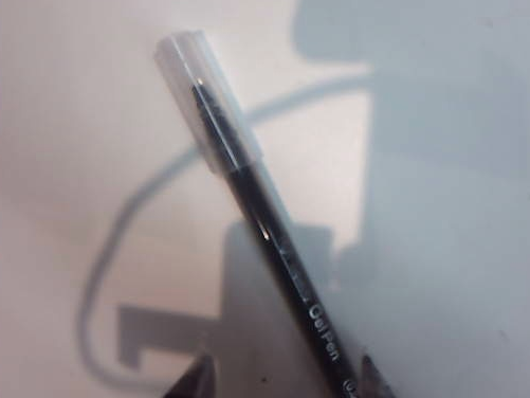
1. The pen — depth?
0.123 m
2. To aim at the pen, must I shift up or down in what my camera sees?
up
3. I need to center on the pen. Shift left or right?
left
